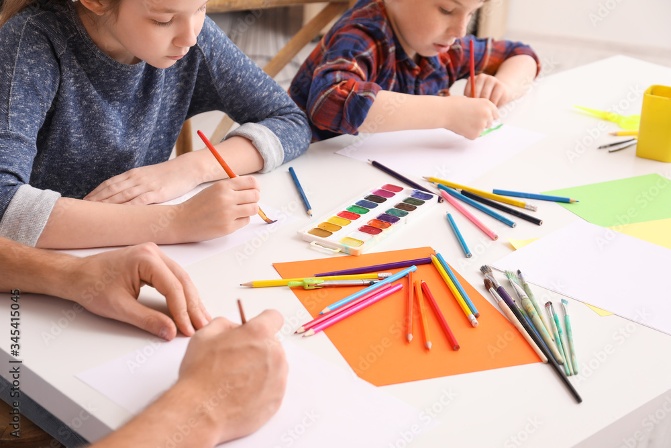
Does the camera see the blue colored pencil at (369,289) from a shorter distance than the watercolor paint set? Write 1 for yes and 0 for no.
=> 1
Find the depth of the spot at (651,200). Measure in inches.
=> approx. 53.5 inches
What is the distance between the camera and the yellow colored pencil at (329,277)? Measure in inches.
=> approx. 44.1 inches
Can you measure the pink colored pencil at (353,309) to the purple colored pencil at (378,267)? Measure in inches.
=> approx. 3.9 inches
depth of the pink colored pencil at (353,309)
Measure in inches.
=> approx. 41.8 inches
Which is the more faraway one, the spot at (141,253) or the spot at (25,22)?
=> the spot at (25,22)
